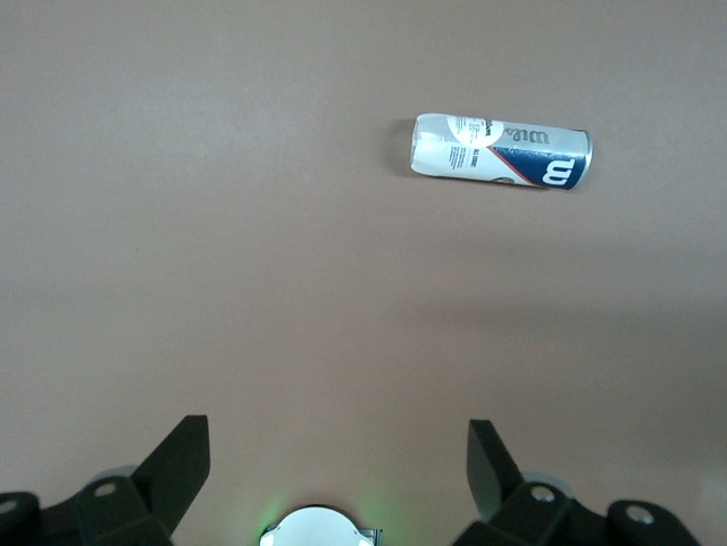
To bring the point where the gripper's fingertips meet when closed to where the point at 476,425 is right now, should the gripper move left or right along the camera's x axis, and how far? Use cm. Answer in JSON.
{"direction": "right", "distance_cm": 4.6}

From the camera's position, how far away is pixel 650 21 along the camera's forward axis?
0.56m

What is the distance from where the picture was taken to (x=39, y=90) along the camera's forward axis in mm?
581

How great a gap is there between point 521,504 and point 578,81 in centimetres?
61.7

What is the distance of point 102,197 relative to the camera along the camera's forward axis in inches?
24.12

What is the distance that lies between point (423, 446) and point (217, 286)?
403mm

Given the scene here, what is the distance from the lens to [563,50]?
1.862 feet

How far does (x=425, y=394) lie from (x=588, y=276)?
296mm

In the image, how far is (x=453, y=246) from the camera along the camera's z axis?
625 millimetres

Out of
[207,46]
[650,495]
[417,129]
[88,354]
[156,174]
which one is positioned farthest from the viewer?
[650,495]

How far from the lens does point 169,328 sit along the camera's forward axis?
65.6 centimetres

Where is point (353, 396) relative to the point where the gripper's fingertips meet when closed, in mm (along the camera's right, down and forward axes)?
(-10, 120, 513)

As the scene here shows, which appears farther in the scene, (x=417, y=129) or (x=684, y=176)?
(x=684, y=176)

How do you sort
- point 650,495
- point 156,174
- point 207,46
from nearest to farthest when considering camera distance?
1. point 207,46
2. point 156,174
3. point 650,495

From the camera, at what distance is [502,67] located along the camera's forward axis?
1.879ft

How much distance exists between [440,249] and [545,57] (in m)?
0.28

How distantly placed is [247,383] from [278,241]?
0.746 feet

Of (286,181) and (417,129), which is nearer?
(417,129)

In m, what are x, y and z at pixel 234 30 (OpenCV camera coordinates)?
(-0.171, -0.320, 0.565)

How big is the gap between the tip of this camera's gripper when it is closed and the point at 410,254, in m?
0.48

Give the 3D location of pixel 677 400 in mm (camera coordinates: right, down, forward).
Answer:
(480, 190, 674)

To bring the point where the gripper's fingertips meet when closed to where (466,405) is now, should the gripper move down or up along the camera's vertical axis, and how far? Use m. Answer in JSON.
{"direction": "down", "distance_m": 0.135}

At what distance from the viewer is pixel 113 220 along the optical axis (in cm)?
62.0

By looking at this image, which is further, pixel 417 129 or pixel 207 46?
pixel 207 46

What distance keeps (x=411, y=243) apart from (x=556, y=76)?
0.29 m

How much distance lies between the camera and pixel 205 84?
57.9 centimetres

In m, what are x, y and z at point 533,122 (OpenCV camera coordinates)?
(0.223, -0.208, 0.587)
